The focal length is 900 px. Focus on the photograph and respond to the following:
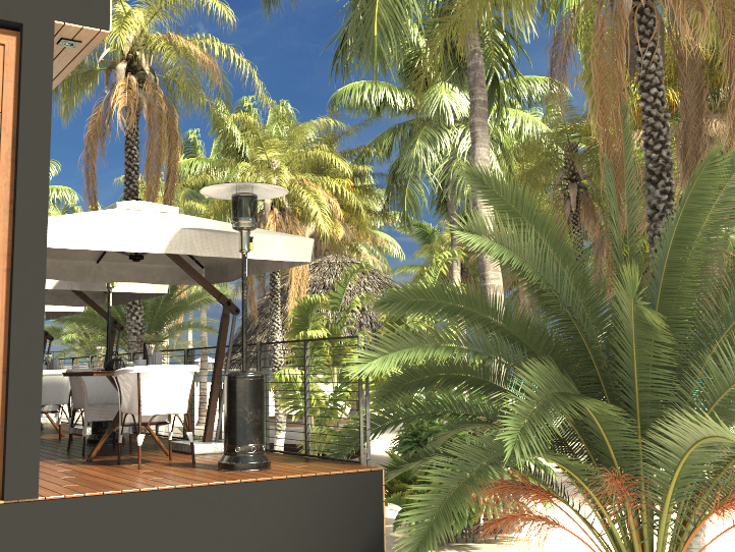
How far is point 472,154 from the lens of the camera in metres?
15.5

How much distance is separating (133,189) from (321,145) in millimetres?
10968

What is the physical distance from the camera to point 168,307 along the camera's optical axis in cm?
2239

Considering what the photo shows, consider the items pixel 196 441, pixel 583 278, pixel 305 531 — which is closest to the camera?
pixel 305 531

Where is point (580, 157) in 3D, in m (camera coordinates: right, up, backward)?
(5.54, 3.09, -23.45)

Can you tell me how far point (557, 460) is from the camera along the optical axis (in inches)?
265

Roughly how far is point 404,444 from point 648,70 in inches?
262

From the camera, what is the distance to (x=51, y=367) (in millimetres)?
10921

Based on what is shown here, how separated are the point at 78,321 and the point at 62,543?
62.4 feet

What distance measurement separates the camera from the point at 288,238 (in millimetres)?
7795

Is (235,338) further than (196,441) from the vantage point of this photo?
Yes

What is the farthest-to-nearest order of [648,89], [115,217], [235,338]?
[235,338], [648,89], [115,217]

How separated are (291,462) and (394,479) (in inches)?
218

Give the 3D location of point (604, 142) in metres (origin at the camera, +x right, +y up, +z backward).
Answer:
(2.52, 1.43, -9.63)

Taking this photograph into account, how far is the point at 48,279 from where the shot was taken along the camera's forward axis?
32.6ft

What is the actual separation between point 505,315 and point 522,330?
0.21 metres

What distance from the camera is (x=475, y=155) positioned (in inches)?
607

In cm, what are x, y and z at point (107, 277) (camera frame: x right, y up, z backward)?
(-269, -2, -929)

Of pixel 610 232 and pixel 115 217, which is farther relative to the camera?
pixel 610 232

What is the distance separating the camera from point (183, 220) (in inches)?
308

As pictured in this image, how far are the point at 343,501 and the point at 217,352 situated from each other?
253 cm

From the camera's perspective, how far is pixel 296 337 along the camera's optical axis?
53.1 feet
